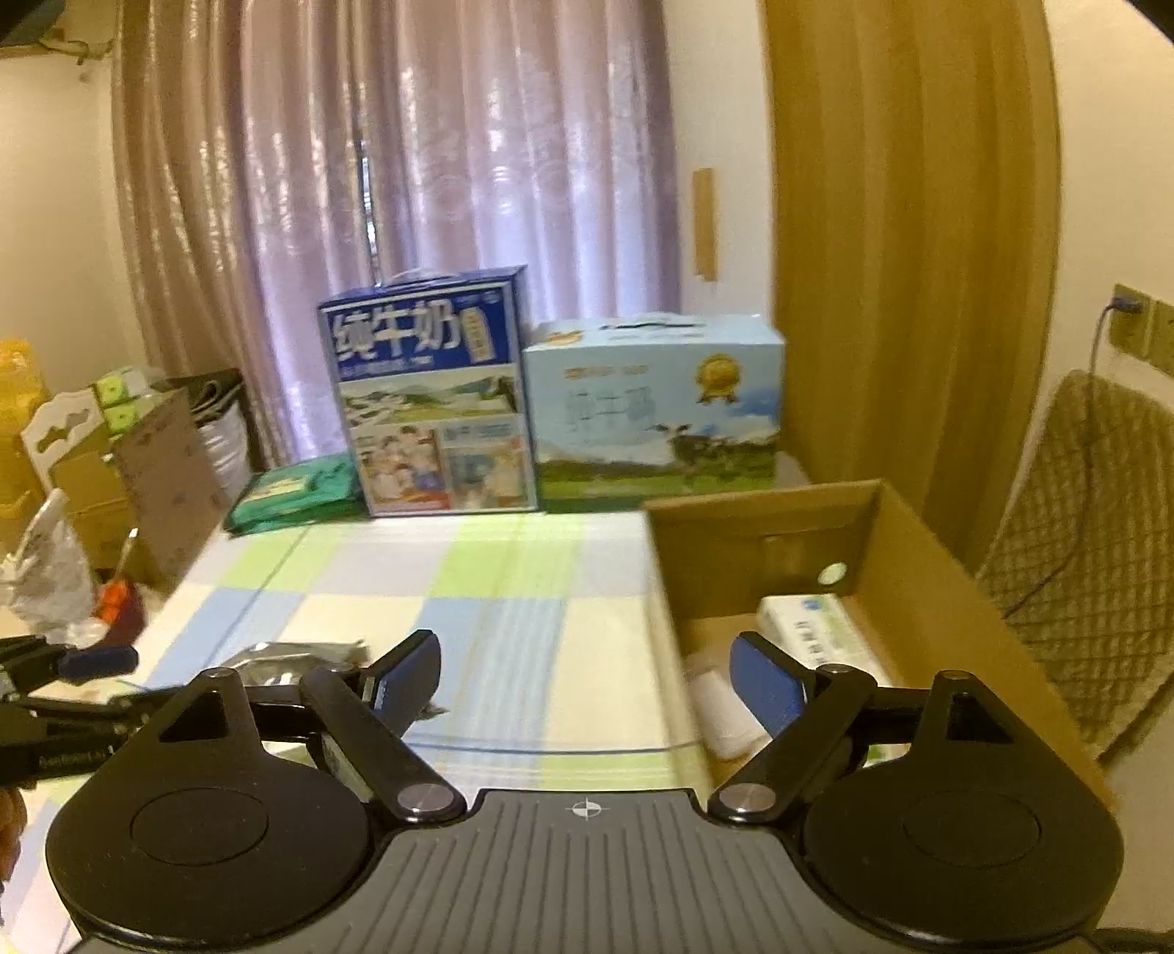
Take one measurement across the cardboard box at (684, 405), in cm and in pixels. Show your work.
Actual span ≈ 26.8 cm
Endpoints: (532, 423), (781, 395)
Span in the image = sqrt((781 - 532)^2 + (423 - 395)^2) = 251 px
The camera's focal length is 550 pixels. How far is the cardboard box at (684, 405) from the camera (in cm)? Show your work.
Distance = focal length * actual span / span in the image = 550 * 26.8 / 251 = 58.7 cm
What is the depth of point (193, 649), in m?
0.468
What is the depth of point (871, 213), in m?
0.557
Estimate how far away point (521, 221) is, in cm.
130.2
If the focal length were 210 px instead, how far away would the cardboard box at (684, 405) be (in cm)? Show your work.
Distance = focal length * actual span / span in the image = 210 * 26.8 / 251 = 22.4 cm
